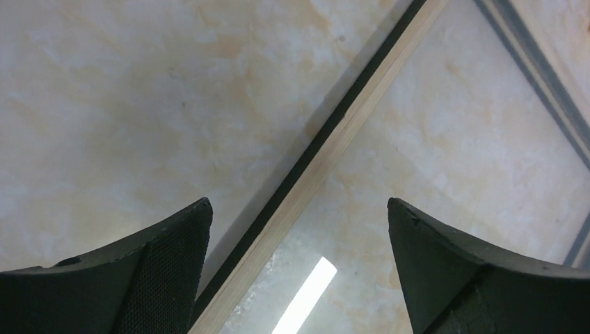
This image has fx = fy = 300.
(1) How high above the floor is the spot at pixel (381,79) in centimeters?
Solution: 1.6 cm
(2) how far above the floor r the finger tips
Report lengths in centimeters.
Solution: 4.8 cm
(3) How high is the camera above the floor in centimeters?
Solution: 18.5 cm
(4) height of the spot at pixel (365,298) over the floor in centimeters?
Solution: 0.0 cm
